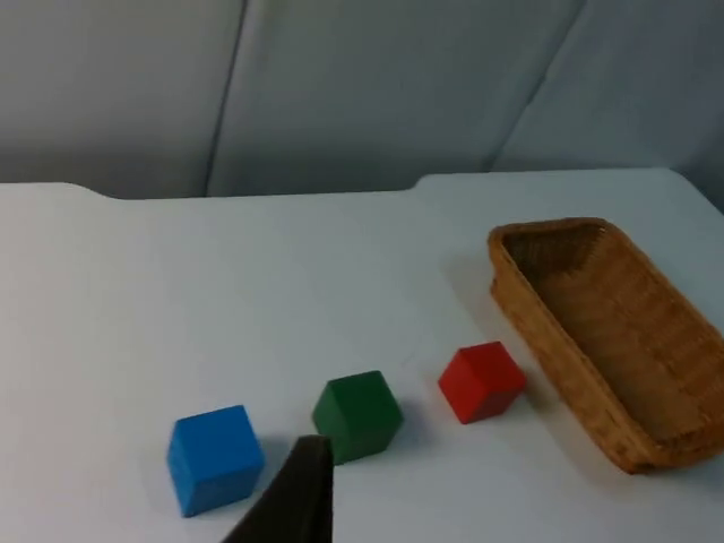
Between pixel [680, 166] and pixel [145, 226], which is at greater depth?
pixel [680, 166]
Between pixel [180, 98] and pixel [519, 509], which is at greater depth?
pixel [180, 98]
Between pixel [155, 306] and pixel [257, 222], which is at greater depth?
pixel [257, 222]
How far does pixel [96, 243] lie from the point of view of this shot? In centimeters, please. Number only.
64.0
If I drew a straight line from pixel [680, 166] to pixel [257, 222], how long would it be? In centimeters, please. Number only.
75.5
